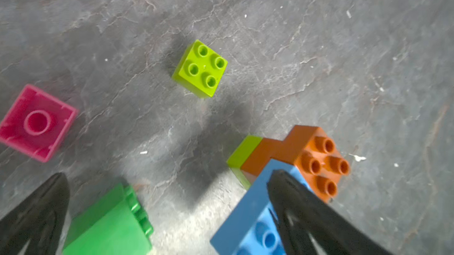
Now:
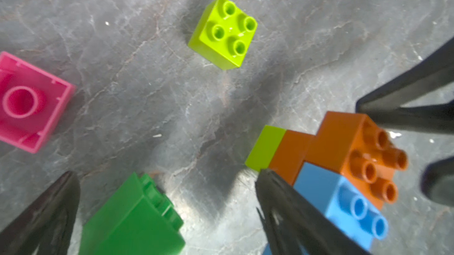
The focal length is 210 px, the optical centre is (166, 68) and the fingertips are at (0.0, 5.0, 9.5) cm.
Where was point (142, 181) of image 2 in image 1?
[126, 191]
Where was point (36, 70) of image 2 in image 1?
[50, 98]
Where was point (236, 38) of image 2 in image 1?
[209, 74]
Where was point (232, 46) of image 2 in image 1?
[205, 80]
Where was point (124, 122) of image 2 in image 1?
[116, 140]
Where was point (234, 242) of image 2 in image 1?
[208, 249]
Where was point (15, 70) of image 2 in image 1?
[34, 98]
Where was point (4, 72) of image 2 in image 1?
[26, 99]
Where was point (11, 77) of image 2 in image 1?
[31, 103]
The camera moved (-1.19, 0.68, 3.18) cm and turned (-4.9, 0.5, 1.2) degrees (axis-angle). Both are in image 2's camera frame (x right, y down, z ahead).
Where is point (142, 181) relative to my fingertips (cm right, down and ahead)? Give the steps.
In image 1: (126, 191)
Lens distortion: small, but non-square pixels can throw off triangulation
Depth ≈ 11.5 cm
Right of the camera ≈ -1.4 cm
Down from the camera ≈ 5.8 cm
Offset = (right, down, depth) − fingertips = (-1.4, 5.8, 11.5) − (0.0, 5.0, 9.5) = (-1.4, 0.8, 2.0) cm
Between the fingers? maybe
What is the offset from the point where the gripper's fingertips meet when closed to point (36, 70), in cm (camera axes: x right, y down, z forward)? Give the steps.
In image 1: (50, 98)
Lens distortion: small
Corrected for the turn = (50, 98) rotated by (4.9, -0.5, -1.2) degrees = (49, 82)
Disparity in x = 49 − 36 = 13 px
Pixels from centre = 49 − 166 = -117 px
Depth = (focal length × move right − pixels from centre × move ahead) ÷ disparity = (210 × (-1.19) − (-117) × 3.18) ÷ 13 = (-249.9 − (-372.06)) ÷ 13 = 122.16 ÷ 13 = 9.4 cm
Right of the camera = (x − centre x) × depth ÷ focal length = (36 − 166) × 9.4 ÷ 210 = -5.8 cm
Down from the camera = (y − centre y) × depth ÷ focal length = (70 − 68) × 9.4 ÷ 210 = 0.1 cm
Offset = (right, down, depth) − fingertips = (-5.8, 0.1, 9.4) − (0.0, 5.0, 9.5) = (-5.8, -4.9, -0.1) cm
Between the fingers? no
